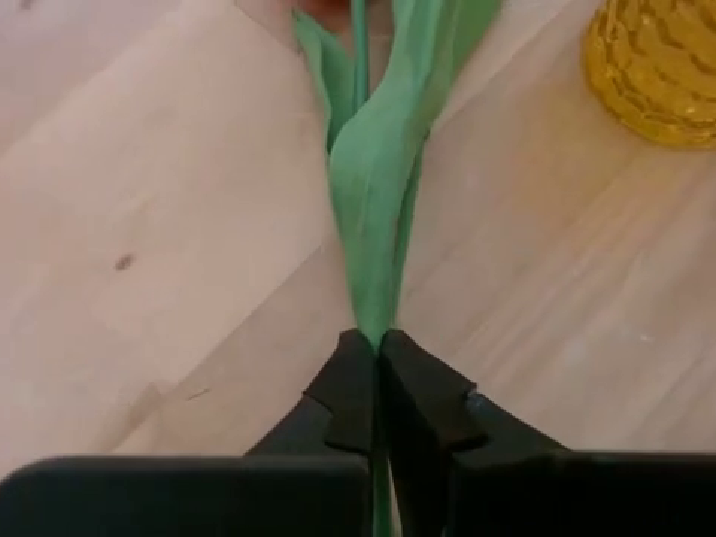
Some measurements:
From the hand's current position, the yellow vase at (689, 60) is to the right.
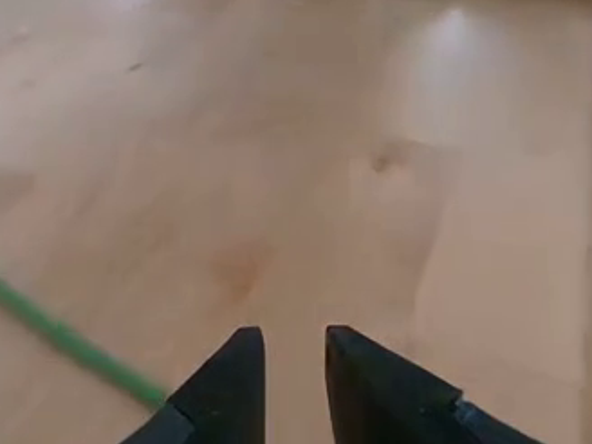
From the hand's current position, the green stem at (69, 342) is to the left.
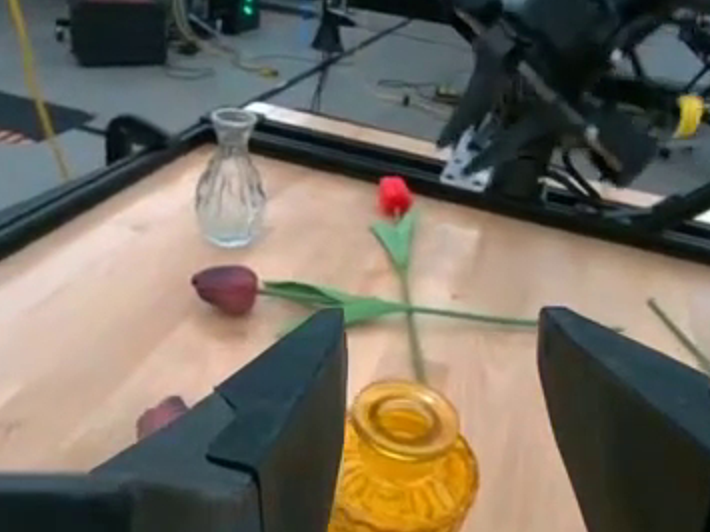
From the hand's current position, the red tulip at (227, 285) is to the left.
